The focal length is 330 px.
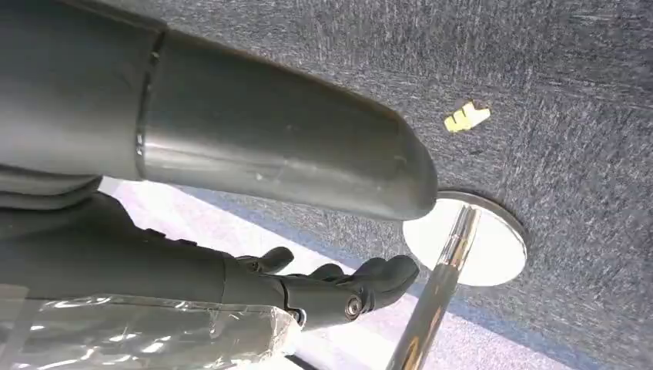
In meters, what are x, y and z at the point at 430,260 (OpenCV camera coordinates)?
(0.303, 0.215, 0.972)

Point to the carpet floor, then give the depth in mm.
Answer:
(554,92), 564 mm

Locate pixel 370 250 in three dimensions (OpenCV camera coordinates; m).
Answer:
(0.152, 0.218, 1.158)

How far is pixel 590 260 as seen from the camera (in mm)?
735

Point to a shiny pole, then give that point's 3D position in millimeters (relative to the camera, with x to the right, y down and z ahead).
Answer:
(430, 300), at (231, 251, 739)

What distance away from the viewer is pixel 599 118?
554mm

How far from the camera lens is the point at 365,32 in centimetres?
67.1

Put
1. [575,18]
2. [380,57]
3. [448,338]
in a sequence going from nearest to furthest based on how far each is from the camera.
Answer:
[575,18]
[380,57]
[448,338]

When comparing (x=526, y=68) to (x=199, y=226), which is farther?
(x=199, y=226)

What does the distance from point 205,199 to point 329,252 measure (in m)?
0.668

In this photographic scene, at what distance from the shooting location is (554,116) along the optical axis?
588 millimetres

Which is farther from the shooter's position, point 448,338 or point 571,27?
point 448,338

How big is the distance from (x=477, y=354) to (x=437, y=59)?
1108mm

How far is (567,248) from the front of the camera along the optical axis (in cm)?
74.5

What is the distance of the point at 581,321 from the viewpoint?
0.869 metres

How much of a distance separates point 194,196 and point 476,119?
1.342m

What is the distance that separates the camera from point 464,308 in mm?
1090

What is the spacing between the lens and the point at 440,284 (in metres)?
0.764

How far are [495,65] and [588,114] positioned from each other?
0.174m
